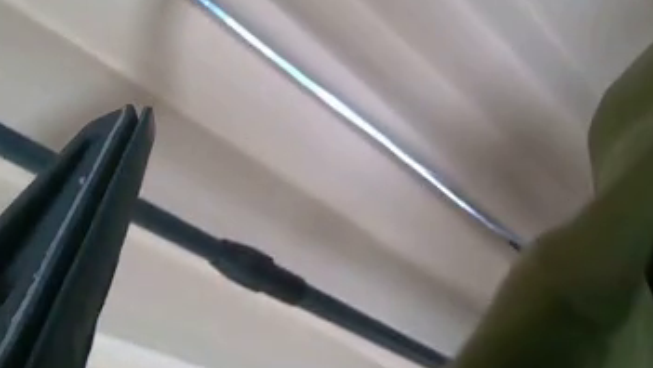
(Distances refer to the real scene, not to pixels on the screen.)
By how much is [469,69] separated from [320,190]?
0.836ft

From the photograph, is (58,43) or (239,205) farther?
(239,205)

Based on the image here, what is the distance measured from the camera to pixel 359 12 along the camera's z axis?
27.09 inches

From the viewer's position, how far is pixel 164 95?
2.141 ft

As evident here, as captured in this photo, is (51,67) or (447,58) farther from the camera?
(447,58)

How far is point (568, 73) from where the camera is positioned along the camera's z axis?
2.899ft

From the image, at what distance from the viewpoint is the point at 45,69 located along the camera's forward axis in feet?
1.857

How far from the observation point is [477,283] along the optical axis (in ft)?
3.492

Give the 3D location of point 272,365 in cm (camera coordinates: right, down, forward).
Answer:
(-8.0, 26.5, 90.9)

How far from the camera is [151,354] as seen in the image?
77.3cm

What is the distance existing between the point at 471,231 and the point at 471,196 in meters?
0.067

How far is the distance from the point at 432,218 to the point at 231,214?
313mm

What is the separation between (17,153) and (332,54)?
0.386 metres

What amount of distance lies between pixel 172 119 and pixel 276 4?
0.174m

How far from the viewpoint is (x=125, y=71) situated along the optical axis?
0.618 meters

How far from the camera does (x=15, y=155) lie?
0.361 metres

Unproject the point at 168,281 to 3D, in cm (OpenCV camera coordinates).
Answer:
(-19.6, 12.0, 76.2)

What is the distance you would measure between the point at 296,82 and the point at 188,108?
0.404 feet

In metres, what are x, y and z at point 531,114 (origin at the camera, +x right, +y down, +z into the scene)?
(0.302, -0.104, 0.894)

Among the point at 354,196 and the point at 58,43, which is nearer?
the point at 58,43

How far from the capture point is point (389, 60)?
730 millimetres
